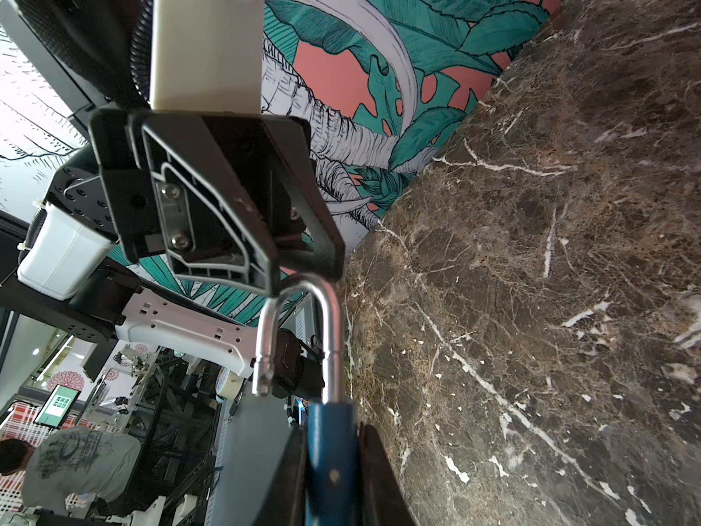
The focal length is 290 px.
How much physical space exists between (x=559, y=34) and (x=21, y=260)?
81.0cm

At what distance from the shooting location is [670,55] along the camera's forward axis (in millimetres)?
348

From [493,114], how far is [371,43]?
0.25 metres

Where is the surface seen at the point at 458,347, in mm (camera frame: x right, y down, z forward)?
(130, 98, 369)

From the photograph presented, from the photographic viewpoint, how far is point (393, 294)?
0.51 metres

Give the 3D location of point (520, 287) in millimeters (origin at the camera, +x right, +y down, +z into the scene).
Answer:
(189, 26, 346)

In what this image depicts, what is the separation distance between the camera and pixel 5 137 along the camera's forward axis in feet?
1.68

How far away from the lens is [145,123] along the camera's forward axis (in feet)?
0.34

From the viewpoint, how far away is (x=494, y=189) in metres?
0.45

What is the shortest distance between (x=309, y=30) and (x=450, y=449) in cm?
63.3

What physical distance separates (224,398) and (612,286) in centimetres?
89.7

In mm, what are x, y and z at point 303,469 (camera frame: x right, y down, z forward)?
(-11, 46, 69)

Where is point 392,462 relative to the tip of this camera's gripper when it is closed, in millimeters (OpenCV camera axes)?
(59, 176, 267)

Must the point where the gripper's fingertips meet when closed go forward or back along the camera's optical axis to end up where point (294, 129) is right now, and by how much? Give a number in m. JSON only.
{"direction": "forward", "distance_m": 0.045}

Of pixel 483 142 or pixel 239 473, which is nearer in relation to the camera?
pixel 483 142

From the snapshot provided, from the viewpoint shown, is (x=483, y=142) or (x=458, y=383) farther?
(x=483, y=142)

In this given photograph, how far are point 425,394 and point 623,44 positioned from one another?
476 mm

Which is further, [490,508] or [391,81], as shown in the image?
[391,81]

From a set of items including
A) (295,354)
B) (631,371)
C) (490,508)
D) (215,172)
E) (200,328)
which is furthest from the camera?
(295,354)

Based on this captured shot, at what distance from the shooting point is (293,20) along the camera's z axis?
0.52m

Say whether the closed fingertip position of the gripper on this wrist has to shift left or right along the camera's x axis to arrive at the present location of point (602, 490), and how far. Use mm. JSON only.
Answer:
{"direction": "right", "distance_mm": 191}

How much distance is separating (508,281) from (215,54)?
35.3 centimetres

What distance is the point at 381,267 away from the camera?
1.897ft

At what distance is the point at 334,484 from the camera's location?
67 millimetres

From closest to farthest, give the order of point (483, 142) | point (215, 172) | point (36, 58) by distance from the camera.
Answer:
point (215, 172), point (36, 58), point (483, 142)

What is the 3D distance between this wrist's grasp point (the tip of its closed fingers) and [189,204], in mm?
100

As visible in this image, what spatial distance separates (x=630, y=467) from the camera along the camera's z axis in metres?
0.22
